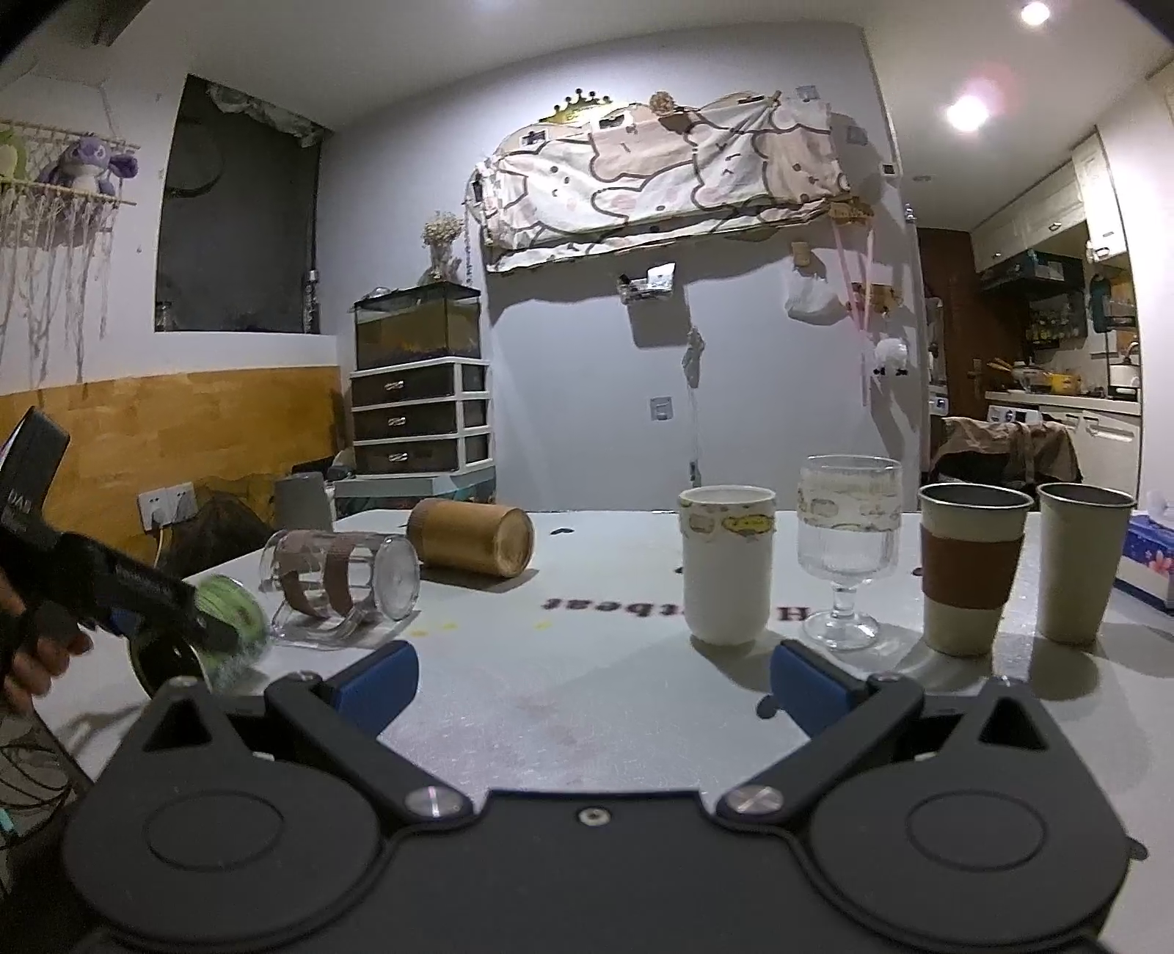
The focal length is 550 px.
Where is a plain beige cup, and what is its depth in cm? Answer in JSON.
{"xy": [1065, 531], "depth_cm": 26.4}
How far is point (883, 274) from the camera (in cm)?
109.9
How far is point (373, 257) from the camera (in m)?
1.471
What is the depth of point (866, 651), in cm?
32.5
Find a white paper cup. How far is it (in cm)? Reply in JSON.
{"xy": [727, 525], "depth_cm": 32.9}
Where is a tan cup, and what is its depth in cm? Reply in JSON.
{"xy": [972, 525], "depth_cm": 27.0}
